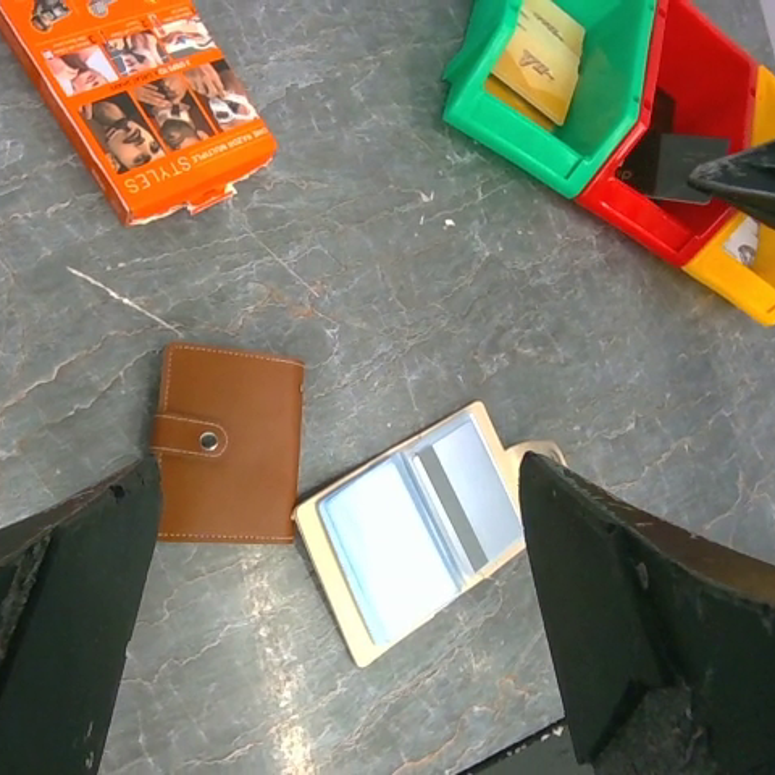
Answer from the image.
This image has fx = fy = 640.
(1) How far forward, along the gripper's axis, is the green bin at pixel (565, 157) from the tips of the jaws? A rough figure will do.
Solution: About 13 inches
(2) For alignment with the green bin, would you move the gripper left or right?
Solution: Right
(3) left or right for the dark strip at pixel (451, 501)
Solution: Right
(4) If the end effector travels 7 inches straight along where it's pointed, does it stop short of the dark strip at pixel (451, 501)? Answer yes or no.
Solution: No
